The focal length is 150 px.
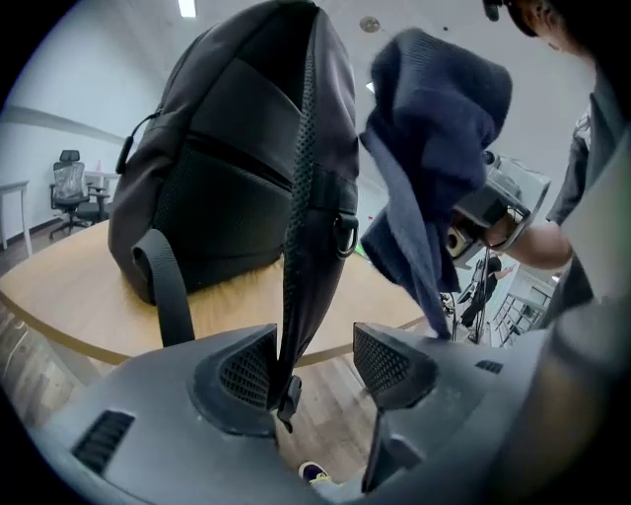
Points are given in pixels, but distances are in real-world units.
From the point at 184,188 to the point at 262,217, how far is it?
9.5 centimetres

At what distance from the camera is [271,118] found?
0.114 m

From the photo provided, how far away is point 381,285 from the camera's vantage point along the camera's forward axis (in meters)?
0.421

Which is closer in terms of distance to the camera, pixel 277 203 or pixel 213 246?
pixel 213 246

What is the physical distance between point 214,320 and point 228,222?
10.4 cm

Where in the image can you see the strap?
(301, 247)

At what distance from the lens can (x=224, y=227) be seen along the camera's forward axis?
0.139 meters

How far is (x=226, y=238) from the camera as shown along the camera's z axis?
0.148m

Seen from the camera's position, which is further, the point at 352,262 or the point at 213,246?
the point at 352,262

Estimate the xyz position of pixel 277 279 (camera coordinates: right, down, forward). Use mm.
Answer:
(-70, 49, 259)

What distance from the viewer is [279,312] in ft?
0.603

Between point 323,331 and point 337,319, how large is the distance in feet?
0.133

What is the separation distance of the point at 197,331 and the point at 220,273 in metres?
0.081

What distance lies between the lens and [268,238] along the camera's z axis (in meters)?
0.219

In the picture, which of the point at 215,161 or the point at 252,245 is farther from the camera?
the point at 252,245

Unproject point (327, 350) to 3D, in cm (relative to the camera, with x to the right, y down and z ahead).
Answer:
(1.3, 11.2, 15.2)

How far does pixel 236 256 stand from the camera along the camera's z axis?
6.98 inches

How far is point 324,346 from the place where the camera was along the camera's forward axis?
0.505 ft
